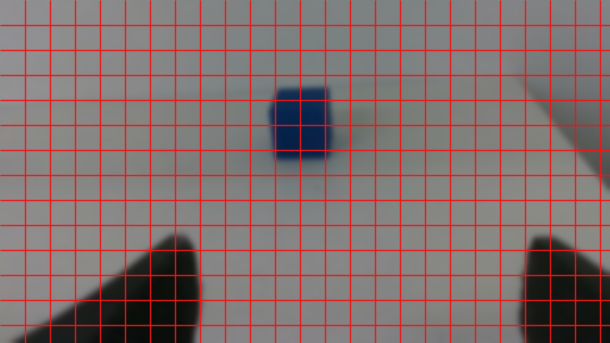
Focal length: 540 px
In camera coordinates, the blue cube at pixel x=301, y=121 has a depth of 47.4 centimeters.
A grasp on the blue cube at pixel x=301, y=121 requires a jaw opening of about 5.4 centimeters.
